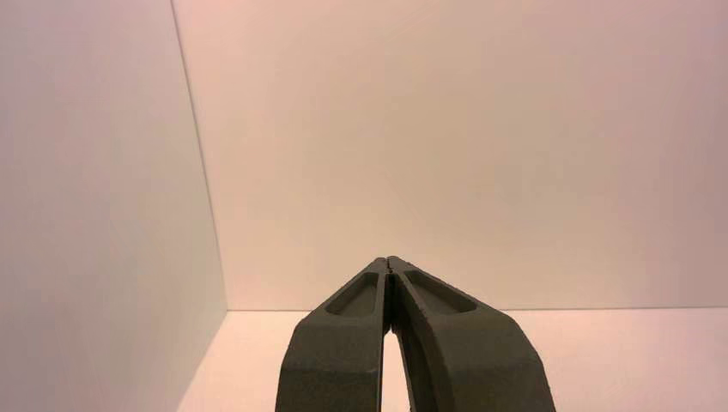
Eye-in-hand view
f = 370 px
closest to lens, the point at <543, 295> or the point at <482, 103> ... The point at <482, 103>.
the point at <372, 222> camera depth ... 61.2 cm.
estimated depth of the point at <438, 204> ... 59.4 cm.
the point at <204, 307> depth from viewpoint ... 60.2 cm.
